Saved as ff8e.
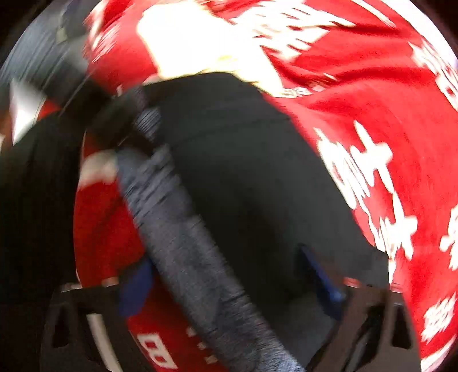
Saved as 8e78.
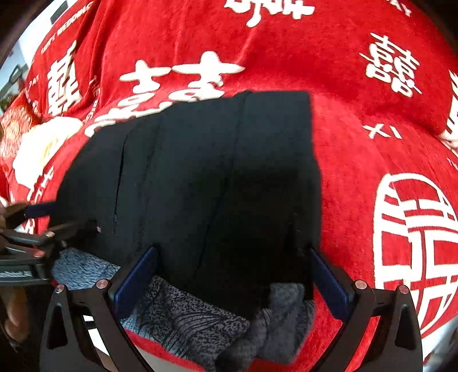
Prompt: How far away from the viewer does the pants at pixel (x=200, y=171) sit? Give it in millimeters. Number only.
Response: 116

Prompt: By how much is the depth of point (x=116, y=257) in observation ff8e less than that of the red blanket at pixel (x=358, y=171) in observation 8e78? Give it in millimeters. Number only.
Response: 89

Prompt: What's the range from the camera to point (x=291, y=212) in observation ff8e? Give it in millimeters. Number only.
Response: 123

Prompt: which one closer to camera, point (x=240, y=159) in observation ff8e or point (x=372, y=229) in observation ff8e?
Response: point (x=240, y=159) in observation ff8e

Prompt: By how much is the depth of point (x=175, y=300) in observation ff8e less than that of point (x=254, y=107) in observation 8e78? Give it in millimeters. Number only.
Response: 25

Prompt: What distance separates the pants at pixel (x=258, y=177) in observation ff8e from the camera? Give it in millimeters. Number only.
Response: 124

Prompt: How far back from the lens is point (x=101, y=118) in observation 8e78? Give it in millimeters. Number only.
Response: 331

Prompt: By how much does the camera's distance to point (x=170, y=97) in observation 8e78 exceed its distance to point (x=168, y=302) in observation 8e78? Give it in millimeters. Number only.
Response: 228

